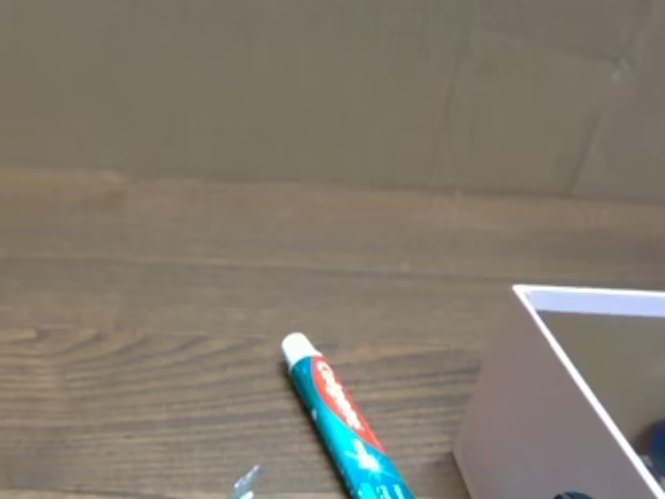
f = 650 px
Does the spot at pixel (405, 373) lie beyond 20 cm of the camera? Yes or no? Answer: Yes
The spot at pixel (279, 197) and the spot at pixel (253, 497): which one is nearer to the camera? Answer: The spot at pixel (253, 497)
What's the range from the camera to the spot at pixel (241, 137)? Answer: 59.0 cm
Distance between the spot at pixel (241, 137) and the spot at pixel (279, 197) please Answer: 6.5 cm
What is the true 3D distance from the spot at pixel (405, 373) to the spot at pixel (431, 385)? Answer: 1.6 cm
